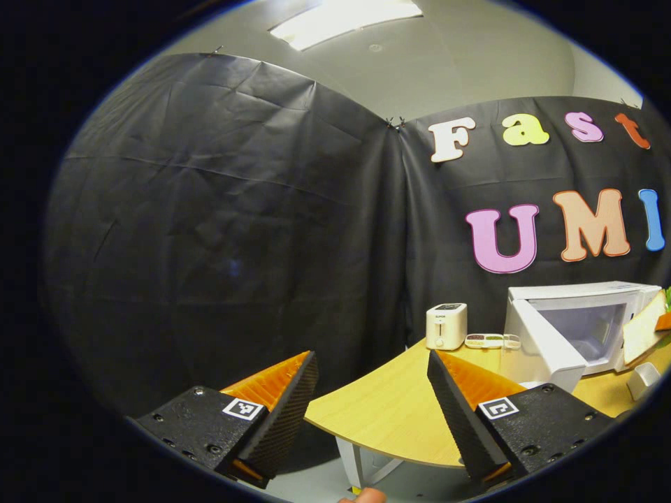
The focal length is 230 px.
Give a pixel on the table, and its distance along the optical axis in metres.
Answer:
(386,412), 0.324 metres

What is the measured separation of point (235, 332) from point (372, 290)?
0.537 metres

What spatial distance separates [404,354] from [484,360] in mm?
264

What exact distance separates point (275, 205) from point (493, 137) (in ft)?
3.420

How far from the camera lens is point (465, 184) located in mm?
857

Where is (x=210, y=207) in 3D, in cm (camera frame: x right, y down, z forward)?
(-31.2, -12.2, 48.2)

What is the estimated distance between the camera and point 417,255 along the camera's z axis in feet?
3.254

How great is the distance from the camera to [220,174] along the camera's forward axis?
50.1cm

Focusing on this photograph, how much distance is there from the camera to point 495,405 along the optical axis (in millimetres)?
48

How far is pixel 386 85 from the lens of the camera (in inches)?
52.12

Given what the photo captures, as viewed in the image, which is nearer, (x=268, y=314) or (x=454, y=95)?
(x=268, y=314)

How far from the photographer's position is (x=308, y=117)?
2.343ft

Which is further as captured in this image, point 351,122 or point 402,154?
point 402,154

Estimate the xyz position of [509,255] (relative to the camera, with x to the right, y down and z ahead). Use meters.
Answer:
(0.679, 0.015, 0.684)

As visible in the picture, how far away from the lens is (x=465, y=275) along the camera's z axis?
826 millimetres

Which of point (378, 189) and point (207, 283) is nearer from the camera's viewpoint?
point (207, 283)

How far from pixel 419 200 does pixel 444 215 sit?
0.170m

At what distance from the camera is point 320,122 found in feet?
2.478
